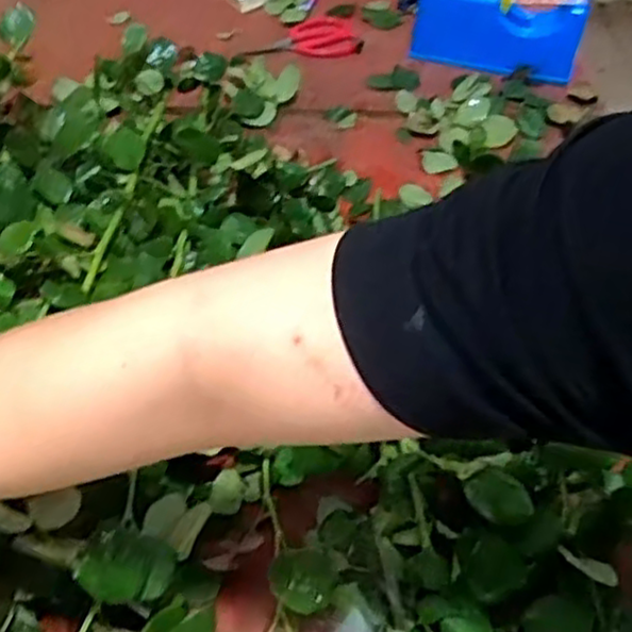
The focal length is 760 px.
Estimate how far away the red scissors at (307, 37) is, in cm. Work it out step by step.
Opposite edges: (239, 52), (360, 51)
Real size across the view ≈ 16.1 cm
Apparent size = √((360 − 239)² + (52 − 51)²) = 121 px
Depth = focal length × real size / apparent size = 760 × 16.1 / 121 = 101.1 cm
